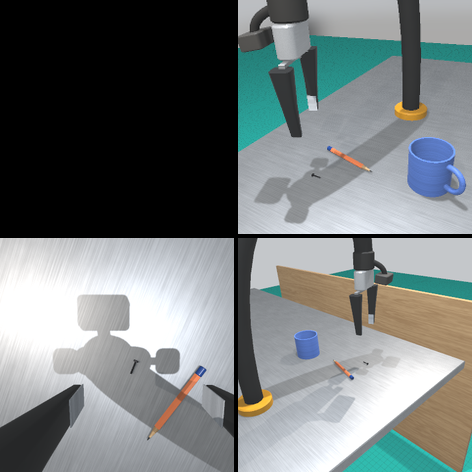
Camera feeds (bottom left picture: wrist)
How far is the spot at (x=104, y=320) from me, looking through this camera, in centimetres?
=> About 25.7 centimetres
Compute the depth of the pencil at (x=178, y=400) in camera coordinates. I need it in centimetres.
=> About 25.7 centimetres
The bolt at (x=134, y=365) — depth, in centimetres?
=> About 25.9 centimetres
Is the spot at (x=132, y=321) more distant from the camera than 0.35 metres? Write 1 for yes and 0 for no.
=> 0
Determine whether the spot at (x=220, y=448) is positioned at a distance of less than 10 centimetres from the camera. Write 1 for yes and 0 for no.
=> 0
